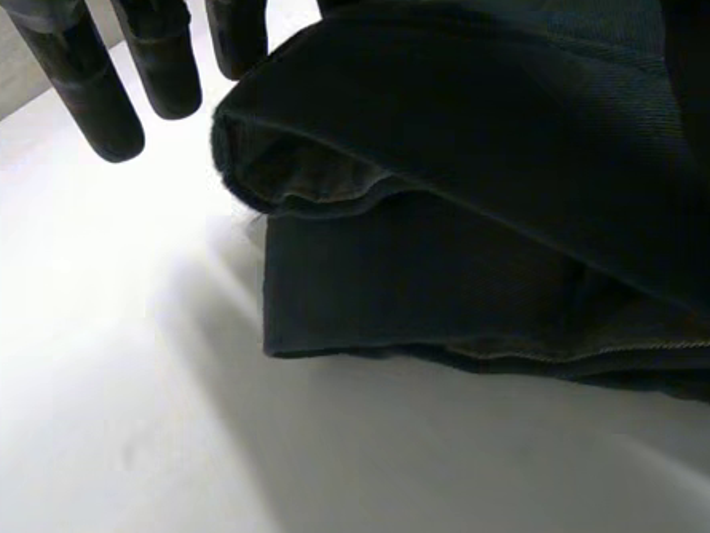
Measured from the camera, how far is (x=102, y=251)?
28.2 centimetres

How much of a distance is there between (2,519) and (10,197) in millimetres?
272

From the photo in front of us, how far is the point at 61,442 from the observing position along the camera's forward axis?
194 mm

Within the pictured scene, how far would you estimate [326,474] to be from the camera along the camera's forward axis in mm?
146

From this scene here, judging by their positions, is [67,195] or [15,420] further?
[67,195]

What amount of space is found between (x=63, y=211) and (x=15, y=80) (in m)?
0.325

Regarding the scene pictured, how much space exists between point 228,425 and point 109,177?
22.1cm

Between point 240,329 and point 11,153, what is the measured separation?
1.216ft

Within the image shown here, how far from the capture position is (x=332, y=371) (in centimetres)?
16.9

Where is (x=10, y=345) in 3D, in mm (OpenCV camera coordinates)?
(-140, 32, 253)

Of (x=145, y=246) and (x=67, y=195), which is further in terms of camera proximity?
(x=67, y=195)

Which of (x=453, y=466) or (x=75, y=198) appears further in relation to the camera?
(x=75, y=198)

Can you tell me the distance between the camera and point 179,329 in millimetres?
212

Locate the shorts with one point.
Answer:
(487, 181)

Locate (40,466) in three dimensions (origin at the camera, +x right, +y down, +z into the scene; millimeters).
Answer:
(-97, 62, 189)

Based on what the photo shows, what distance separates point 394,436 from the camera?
14.6cm

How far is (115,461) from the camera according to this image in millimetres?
178

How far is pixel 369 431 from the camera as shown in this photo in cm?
15.0
